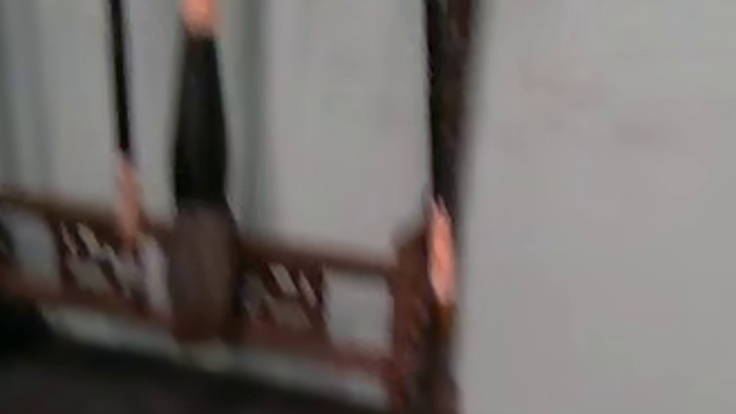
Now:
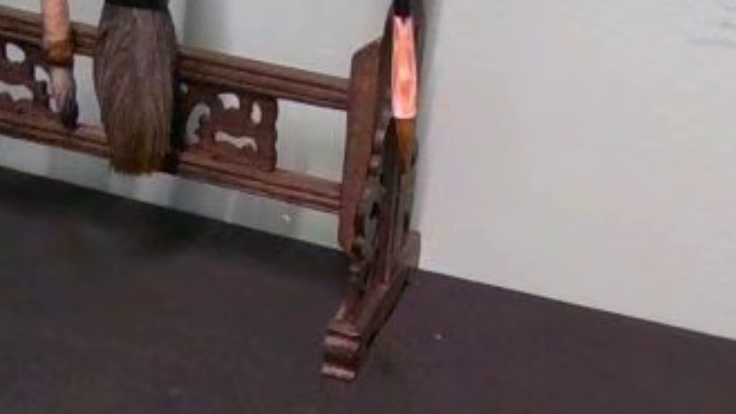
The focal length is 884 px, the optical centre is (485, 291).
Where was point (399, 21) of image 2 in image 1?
[433, 200]
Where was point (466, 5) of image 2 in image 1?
[496, 181]
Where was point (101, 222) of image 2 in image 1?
[165, 388]
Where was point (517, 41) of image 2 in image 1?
[544, 211]
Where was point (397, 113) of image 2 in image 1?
[433, 281]
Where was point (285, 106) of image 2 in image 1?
[333, 276]
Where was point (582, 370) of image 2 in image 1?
out of view
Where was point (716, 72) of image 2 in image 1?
[731, 232]
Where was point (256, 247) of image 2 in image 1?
[308, 407]
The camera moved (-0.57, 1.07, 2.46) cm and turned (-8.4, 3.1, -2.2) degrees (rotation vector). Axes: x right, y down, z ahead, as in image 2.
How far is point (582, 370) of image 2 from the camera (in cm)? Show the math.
Match in image 1: out of view, so can't triangulate
Depth ≈ 38.0 cm
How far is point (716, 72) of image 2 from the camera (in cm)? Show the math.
Match in image 1: (731, 232)
Lens distortion: small
With the camera's turn undone = (731, 232) rotated by (8.4, -3.1, 2.2) degrees = (689, 110)
Disparity in y = 110 - 72 = 38 px
Pixels from centre = 110 - 291 = -181 px
Depth = (focal length * move down - pixels from centre * move ahead) / disparity = (884 * 1.07 - (-181) * 2.46) / 38 = (945.88 - (-445.26)) / 38 = 1391.14 / 38 = 36.6 cm
